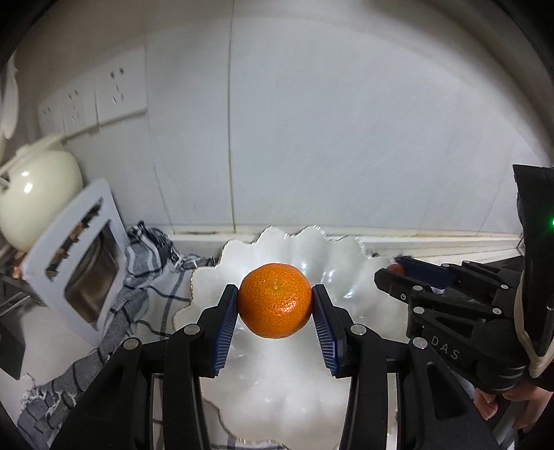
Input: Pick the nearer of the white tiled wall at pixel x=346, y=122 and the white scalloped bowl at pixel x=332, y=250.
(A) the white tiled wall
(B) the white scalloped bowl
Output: (A) the white tiled wall
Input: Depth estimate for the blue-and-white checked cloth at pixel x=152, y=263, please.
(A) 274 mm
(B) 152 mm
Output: (A) 274 mm
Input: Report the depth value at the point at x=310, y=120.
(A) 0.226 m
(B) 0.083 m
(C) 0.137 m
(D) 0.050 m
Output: (A) 0.226 m
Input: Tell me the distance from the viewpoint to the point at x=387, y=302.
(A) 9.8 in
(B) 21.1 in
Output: (A) 9.8 in
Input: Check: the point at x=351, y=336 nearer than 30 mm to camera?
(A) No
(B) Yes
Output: (A) No
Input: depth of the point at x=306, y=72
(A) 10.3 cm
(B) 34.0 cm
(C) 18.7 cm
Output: (C) 18.7 cm
